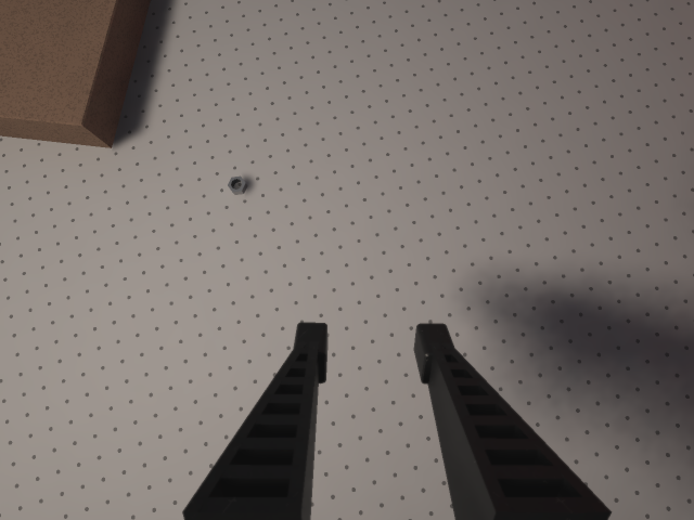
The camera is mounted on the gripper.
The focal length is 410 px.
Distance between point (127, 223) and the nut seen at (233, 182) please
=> About 6.9 cm.
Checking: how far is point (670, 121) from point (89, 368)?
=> approx 37.2 cm
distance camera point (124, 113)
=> About 26.1 cm from the camera.
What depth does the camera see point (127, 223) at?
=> The depth is 24.6 cm.
